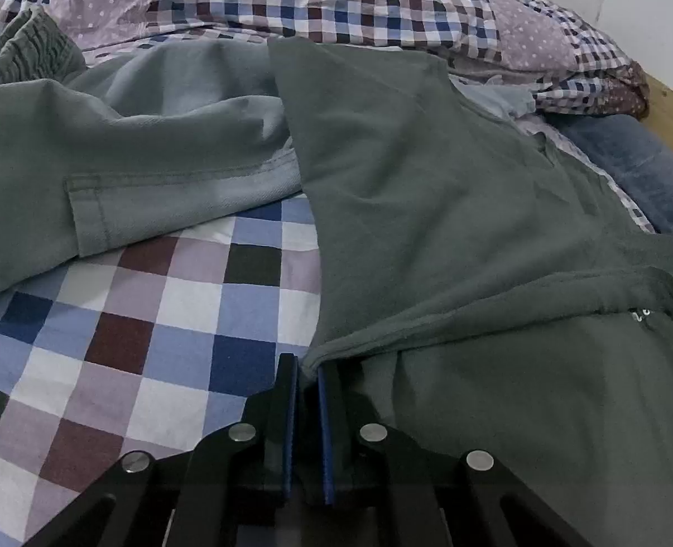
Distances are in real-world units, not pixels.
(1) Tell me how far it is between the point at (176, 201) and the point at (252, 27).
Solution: Roughly 49.3 cm
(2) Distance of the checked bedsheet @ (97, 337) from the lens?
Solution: Roughly 10.5 cm
